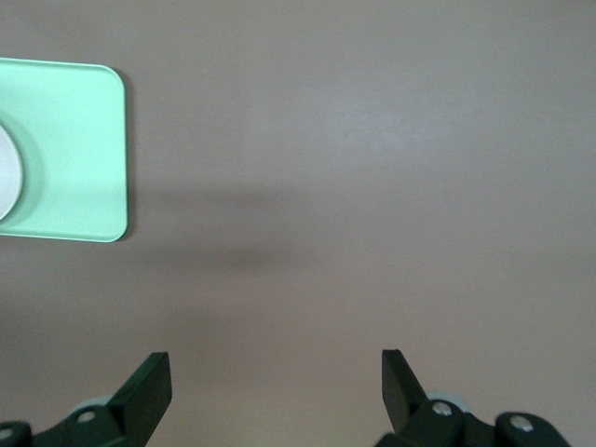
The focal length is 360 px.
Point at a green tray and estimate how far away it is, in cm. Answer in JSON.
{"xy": [62, 120], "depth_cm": 54.0}
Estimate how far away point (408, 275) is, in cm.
57.8
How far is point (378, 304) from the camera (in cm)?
58.9
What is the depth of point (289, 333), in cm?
60.3
